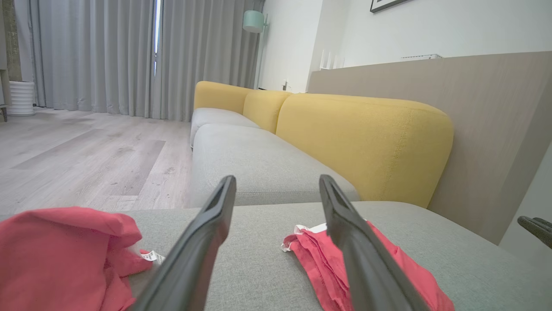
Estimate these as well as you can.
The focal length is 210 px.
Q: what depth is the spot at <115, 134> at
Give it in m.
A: 2.01
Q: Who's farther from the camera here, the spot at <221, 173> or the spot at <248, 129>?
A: spot at <248, 129>
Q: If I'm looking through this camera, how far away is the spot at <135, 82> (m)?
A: 2.93
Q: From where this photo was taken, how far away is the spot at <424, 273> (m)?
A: 0.27
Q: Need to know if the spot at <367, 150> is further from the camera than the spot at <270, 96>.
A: No.
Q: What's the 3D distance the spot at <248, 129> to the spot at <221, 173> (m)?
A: 0.82
